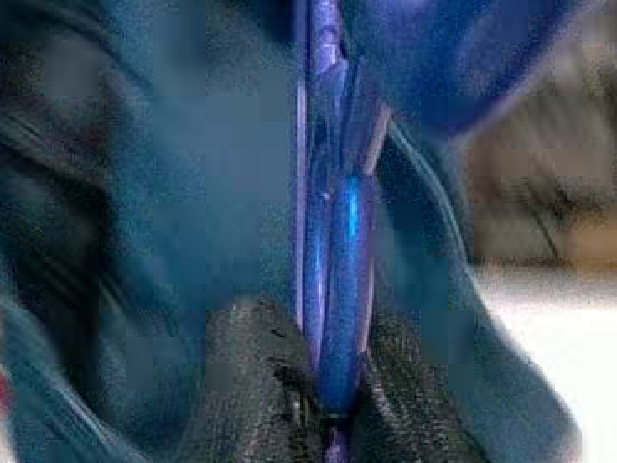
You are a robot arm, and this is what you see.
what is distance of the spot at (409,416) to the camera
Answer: 2.7 in
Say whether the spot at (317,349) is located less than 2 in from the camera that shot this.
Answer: no
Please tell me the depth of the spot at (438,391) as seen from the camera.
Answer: 2.8 in
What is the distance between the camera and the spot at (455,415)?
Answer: 2.8 in
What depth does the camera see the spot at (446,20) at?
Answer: 2.3 in
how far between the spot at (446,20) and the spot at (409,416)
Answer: 1.5 in
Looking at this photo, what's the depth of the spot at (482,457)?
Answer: 2.6 in
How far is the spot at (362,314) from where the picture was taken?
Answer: 3.0 in
